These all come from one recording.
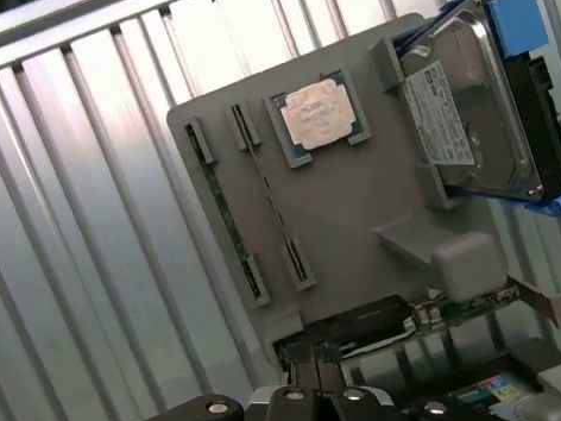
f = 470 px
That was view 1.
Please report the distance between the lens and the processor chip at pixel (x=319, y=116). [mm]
about 337 millimetres

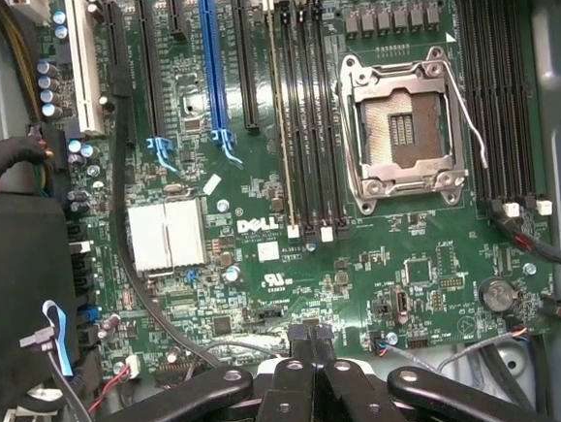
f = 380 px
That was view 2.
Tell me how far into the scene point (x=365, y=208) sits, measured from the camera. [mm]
about 249 millimetres

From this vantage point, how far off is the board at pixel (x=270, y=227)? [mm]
about 249 millimetres

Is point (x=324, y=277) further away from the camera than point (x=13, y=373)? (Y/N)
Y

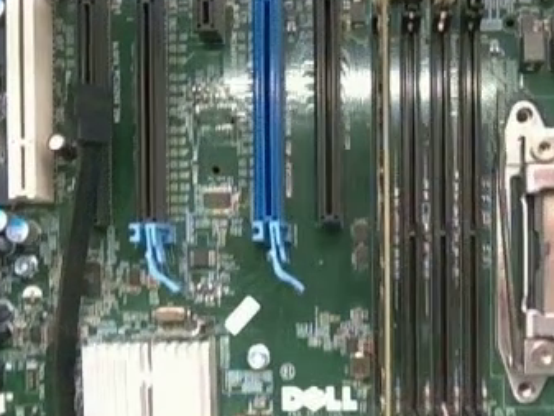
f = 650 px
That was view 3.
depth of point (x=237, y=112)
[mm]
about 234 millimetres

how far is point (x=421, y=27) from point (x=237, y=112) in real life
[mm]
about 69 millimetres

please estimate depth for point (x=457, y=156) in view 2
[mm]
about 244 millimetres

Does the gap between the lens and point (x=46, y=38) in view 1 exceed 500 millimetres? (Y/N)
N

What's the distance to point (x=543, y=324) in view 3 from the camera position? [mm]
about 206 millimetres

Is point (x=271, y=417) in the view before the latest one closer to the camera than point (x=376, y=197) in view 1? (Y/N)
Y

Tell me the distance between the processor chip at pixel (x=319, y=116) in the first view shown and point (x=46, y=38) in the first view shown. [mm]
about 212 millimetres

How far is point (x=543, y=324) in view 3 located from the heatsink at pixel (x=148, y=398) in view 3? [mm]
about 136 millimetres

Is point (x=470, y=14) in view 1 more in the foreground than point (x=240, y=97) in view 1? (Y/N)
Y

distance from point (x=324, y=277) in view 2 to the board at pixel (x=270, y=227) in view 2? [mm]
about 48 millimetres

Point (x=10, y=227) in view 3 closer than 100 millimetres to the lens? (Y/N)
N

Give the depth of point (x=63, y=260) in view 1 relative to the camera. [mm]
about 364 millimetres

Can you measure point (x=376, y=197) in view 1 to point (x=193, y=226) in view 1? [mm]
about 142 millimetres

